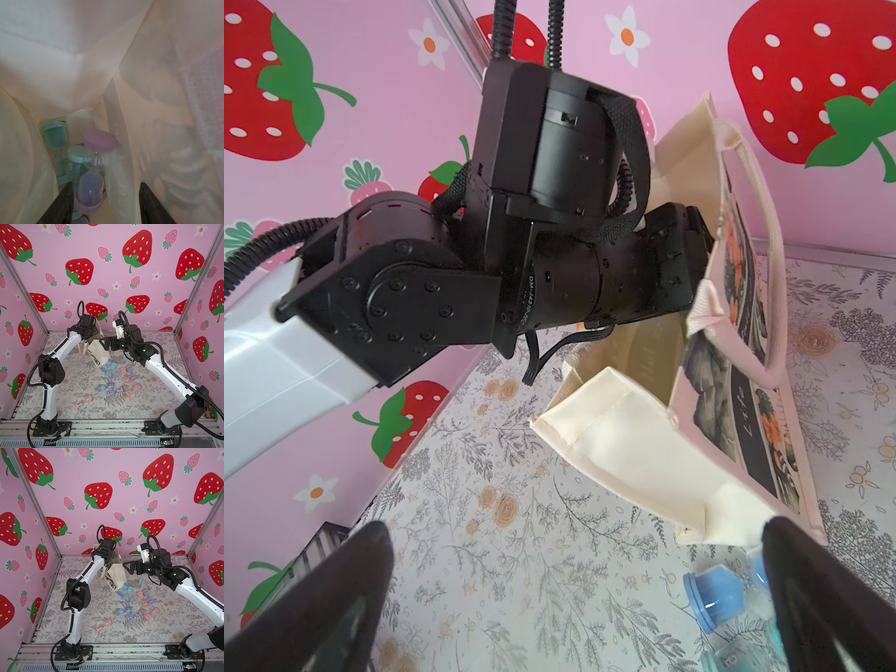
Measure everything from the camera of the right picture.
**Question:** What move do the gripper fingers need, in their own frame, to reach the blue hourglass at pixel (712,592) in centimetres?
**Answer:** 12.1 cm right / 25.6 cm down / 14.0 cm forward

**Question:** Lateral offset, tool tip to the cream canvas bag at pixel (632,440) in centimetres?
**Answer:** 3.8 cm right

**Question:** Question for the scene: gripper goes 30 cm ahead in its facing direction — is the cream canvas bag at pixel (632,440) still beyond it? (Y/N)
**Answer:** N

